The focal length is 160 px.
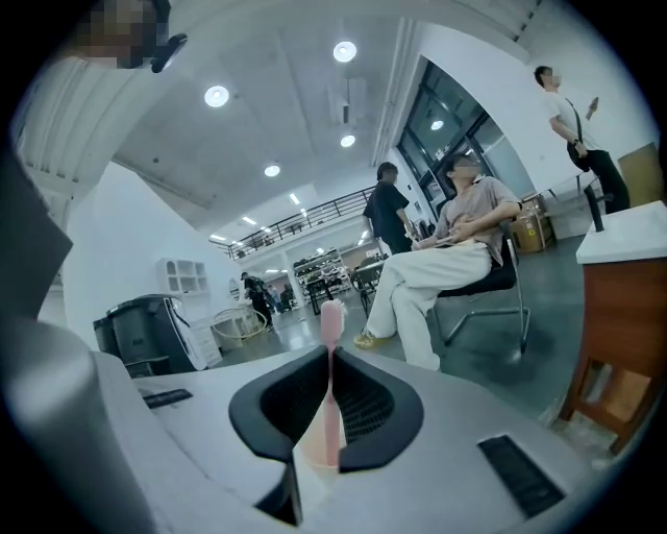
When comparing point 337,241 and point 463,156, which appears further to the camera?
point 337,241

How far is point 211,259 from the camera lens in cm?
309.4

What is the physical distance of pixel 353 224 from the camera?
228.05 inches

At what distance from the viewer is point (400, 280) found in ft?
2.270

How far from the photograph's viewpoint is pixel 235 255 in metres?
6.423

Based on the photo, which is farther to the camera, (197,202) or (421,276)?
(197,202)

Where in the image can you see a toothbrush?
[331, 319]

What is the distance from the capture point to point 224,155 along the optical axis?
3998 millimetres

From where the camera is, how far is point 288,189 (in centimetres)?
604.6

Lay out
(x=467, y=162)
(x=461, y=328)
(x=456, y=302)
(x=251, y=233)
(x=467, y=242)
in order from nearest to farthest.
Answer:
(x=467, y=242) → (x=467, y=162) → (x=461, y=328) → (x=456, y=302) → (x=251, y=233)

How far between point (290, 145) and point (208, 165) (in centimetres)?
293.2

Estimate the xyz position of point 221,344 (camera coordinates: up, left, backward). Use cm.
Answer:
(-148.1, 208.4, -235.5)

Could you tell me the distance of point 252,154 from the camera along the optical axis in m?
4.428

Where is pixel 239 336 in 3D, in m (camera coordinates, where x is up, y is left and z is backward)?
(-1.401, 1.855, -2.642)

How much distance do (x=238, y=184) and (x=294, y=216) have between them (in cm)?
266.0

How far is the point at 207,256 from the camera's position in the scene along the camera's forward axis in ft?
9.879

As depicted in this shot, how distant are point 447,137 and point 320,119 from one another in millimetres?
3773

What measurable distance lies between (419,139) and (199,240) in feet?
21.687
